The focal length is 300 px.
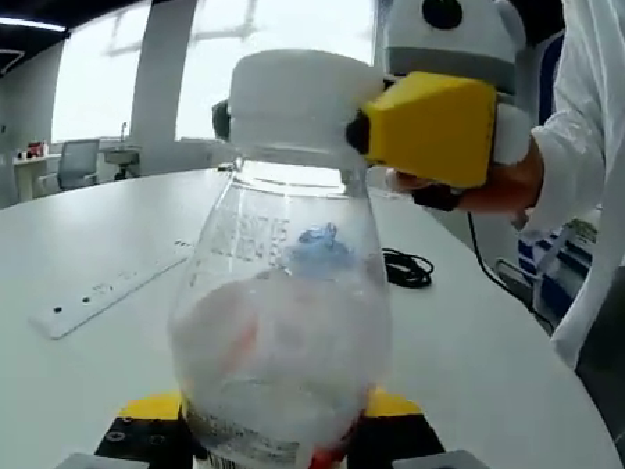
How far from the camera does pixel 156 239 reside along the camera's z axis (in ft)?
1.355

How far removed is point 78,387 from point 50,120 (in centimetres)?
471.0

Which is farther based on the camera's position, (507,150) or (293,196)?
(507,150)

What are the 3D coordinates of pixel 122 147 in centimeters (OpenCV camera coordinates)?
(-196.7, -98.8, 255.1)

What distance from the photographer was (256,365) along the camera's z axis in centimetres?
6.0

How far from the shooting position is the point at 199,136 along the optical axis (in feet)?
8.337

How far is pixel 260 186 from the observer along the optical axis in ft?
0.204

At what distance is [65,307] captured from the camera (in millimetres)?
202

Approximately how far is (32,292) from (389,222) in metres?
0.854

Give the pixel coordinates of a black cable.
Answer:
(407, 267)

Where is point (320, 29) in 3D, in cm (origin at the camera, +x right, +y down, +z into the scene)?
(13.9, -181.7, 213.6)

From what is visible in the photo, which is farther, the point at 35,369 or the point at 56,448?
the point at 35,369

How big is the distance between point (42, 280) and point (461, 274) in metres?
0.681

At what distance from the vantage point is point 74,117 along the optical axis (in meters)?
2.657

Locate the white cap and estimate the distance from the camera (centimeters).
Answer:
(296, 107), 4.5 centimeters

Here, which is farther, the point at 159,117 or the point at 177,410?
the point at 159,117

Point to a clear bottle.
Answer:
[281, 350]

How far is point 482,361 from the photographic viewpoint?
0.257 metres

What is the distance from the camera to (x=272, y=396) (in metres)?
0.061

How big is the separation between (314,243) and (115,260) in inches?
14.18

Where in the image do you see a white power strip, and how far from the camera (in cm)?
(102, 299), 23.4 cm
